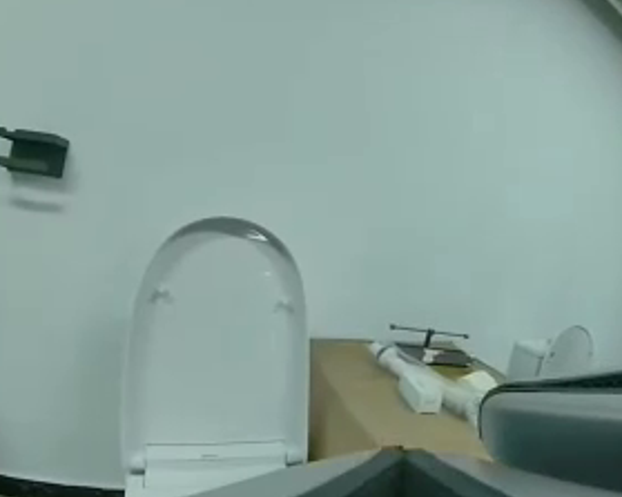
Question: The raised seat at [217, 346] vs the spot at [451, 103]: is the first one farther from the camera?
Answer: No.

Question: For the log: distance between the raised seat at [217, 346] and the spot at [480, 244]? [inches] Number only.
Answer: 39.5

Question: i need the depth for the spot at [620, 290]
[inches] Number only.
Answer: 58.5

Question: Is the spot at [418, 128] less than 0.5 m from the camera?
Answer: No.

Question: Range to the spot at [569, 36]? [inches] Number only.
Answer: 48.9

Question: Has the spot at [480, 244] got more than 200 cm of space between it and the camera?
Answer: No.

